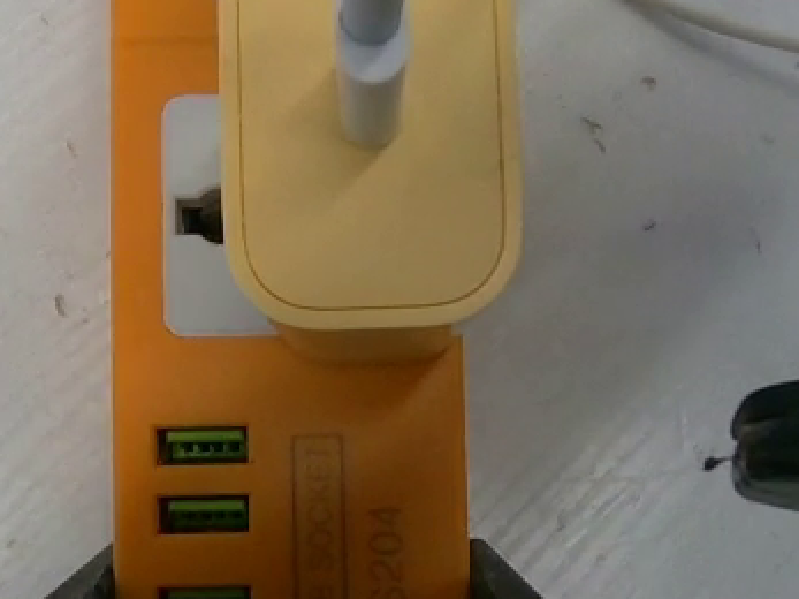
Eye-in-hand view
Prompt: how much distance between gripper fingers and the orange power strip seen at x=422, y=537
Use a full sentence.
Response: From the end effector fingertips to the orange power strip seen at x=422, y=537 it is 3 cm.

Prompt: The yellow plug seen at x=295, y=146 — depth? Use a full sentence.
Response: As far as I can tell, the yellow plug seen at x=295, y=146 is 9 cm from the camera.

